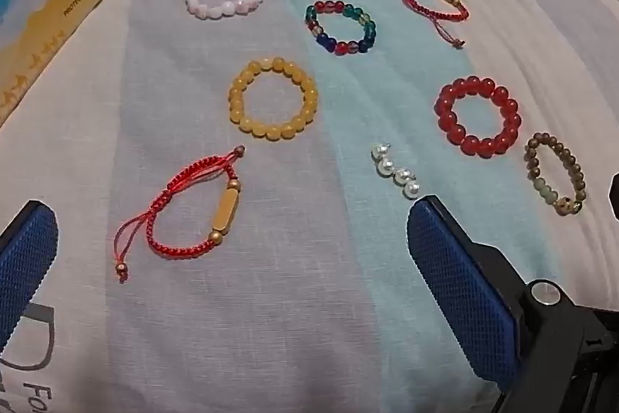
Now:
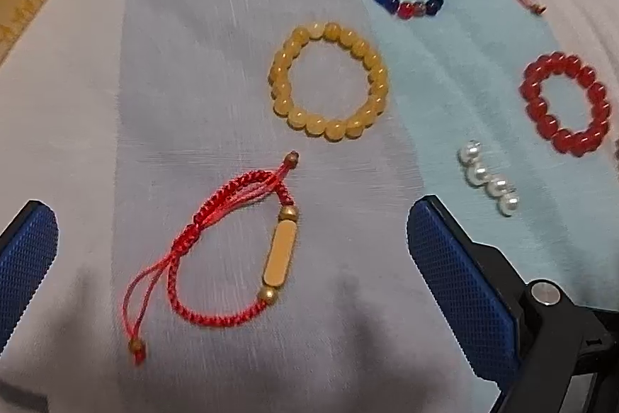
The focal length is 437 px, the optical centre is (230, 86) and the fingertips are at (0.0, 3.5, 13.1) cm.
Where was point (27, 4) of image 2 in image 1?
[53, 40]
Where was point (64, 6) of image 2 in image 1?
[80, 43]
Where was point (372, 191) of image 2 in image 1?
[299, 175]
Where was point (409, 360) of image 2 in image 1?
[318, 293]
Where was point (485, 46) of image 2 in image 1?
[406, 74]
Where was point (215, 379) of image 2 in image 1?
[175, 296]
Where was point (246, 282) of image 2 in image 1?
[200, 229]
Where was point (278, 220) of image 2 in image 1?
[226, 189]
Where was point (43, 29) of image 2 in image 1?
[63, 60]
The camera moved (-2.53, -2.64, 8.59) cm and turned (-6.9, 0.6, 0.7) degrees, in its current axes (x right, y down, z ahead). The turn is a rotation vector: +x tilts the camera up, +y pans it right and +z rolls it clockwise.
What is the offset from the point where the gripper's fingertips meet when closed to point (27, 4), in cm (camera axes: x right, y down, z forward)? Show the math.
Match in image 1: (53, 40)
Lens distortion: too large to triangulate
Estimated depth ≈ 25.3 cm
Right of the camera ≈ -12.9 cm
Down from the camera ≈ -5.2 cm
Offset = (right, down, depth) − fingertips = (-12.9, -5.2, 25.3) − (0.0, 3.5, 13.1) = (-12.9, -8.7, 12.2) cm
Would closing now pinch that exact spot? no
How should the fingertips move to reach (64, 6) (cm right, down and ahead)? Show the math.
Match in image 1: (80, 43)
Lens distortion: too large to triangulate
Estimated depth ≈ 26.8 cm
Right of the camera ≈ -10.8 cm
Down from the camera ≈ -5.3 cm
Offset = (right, down, depth) − fingertips = (-10.8, -5.3, 26.8) − (0.0, 3.5, 13.1) = (-10.8, -8.8, 13.7) cm
Would closing now pinch that exact spot? no
